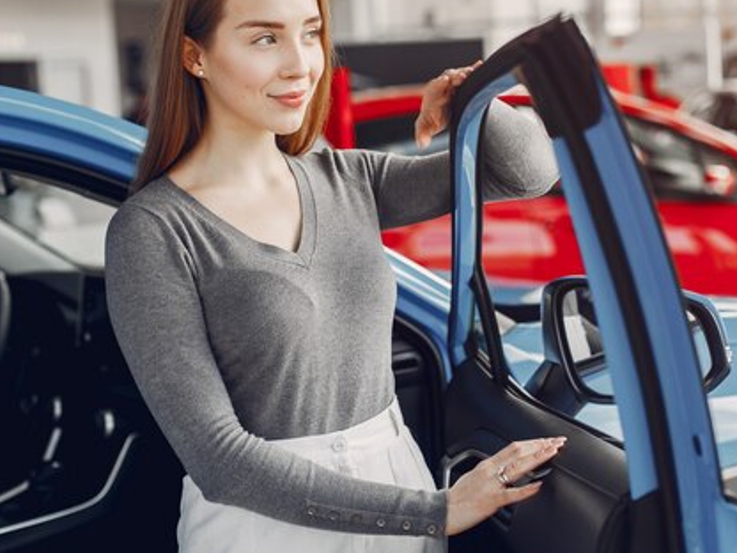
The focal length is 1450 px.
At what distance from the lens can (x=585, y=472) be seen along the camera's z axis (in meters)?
1.96

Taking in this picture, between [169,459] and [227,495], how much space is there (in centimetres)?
103

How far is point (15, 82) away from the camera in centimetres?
2091

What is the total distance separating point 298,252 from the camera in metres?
1.95

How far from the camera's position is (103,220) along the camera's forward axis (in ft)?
29.4

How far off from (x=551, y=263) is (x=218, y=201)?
4.81 m

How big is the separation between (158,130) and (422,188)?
47 centimetres

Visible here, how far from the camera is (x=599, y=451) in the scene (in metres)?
2.01

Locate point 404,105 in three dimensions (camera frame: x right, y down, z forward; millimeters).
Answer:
(176, -826, 7012)

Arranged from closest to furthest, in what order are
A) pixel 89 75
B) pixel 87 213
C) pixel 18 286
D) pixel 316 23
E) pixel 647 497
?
pixel 647 497 → pixel 316 23 → pixel 18 286 → pixel 87 213 → pixel 89 75

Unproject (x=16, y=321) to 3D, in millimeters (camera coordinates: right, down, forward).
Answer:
(-816, 105, 3405)

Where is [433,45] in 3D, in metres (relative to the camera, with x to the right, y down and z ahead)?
(0.52, -1.85, 11.58)

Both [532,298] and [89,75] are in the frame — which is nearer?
[532,298]

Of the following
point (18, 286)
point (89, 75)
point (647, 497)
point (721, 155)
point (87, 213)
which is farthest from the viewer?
point (89, 75)

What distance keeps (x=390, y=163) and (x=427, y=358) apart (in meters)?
0.37

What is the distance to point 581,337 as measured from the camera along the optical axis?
2308 mm

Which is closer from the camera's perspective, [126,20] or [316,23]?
[316,23]

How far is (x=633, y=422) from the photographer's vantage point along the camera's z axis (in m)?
1.63

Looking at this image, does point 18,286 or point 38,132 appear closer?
point 38,132

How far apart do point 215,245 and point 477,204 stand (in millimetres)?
561

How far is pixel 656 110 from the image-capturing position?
7.13m

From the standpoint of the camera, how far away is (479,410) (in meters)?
2.27

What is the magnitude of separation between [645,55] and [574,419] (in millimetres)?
19778
